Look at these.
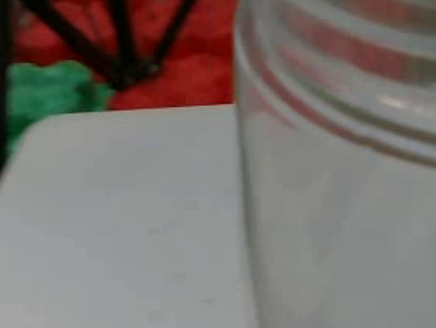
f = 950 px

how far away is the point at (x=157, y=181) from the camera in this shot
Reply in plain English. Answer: Its depth is about 750 mm.
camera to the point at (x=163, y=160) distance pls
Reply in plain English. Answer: Roughly 775 mm from the viewpoint.
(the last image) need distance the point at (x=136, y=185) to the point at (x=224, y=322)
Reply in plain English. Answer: Around 184 mm.
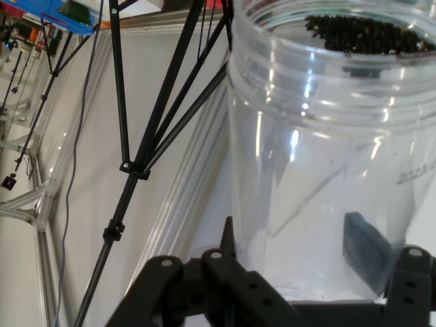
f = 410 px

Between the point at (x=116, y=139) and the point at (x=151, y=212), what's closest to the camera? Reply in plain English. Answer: The point at (x=151, y=212) is closer to the camera.
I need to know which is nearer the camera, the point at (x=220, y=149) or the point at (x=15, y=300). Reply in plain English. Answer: Should be the point at (x=220, y=149).
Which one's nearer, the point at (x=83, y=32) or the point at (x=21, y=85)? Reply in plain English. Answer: The point at (x=83, y=32) is nearer the lens.
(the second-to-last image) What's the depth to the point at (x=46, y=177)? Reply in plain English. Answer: Roughly 778 mm.
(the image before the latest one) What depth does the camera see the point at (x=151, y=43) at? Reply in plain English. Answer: Looks like 1088 mm.
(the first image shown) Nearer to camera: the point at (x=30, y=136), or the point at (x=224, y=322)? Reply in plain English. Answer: The nearer one is the point at (x=224, y=322).
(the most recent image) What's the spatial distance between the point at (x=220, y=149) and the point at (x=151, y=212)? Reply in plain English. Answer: Around 453 mm.
